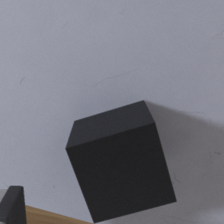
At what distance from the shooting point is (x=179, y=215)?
13.4cm

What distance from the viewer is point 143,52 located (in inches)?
4.49

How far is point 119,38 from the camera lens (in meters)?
0.113

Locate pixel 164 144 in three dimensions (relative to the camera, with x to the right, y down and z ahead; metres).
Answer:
(0.022, 0.013, 0.124)

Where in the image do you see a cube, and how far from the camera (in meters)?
[120, 162], 0.095 meters

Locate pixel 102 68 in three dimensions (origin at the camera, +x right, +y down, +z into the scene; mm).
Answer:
(-4, -16, 115)

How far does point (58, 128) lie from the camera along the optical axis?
0.398 feet

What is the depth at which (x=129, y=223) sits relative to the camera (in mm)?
134

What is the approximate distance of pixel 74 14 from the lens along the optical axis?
110mm

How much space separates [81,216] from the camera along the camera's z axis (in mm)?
133

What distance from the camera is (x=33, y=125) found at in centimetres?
12.1
